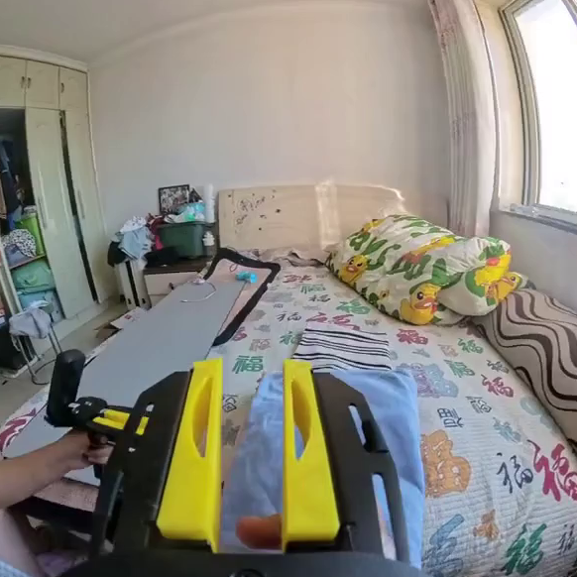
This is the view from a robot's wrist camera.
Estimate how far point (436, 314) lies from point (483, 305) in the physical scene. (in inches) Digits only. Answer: 9.2
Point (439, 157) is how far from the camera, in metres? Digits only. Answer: 2.551
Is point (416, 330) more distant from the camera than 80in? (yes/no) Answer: No
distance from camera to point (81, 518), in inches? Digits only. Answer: 14.3
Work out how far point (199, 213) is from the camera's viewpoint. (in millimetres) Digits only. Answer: 2683
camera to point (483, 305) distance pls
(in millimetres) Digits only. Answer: 1163
